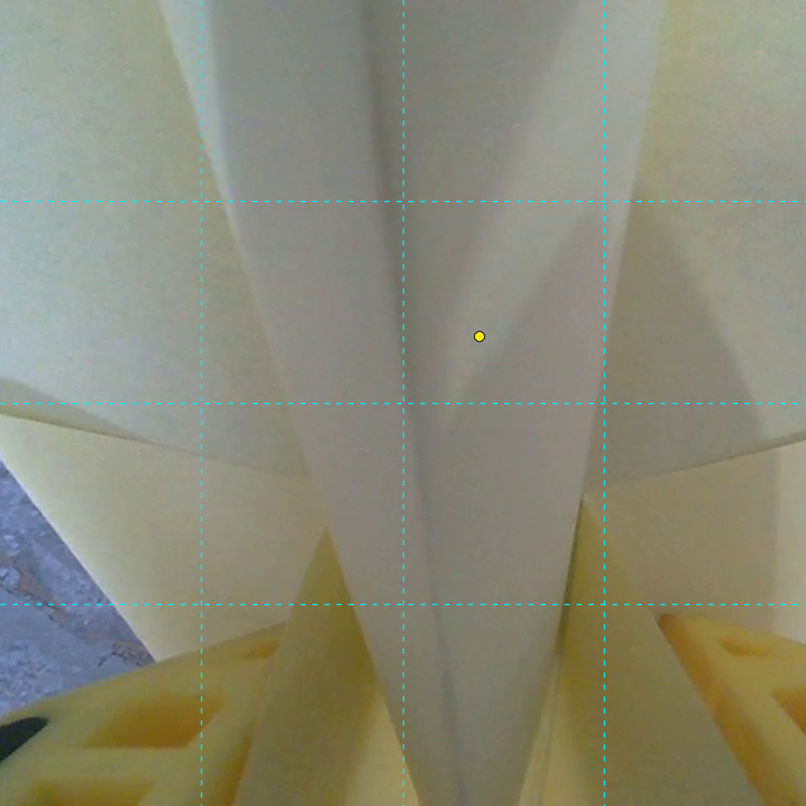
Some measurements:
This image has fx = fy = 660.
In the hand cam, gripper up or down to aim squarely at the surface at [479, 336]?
Direction: up.
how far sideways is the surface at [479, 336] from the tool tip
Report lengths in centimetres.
For the surface at [479, 336]: 0.2 cm to the left.
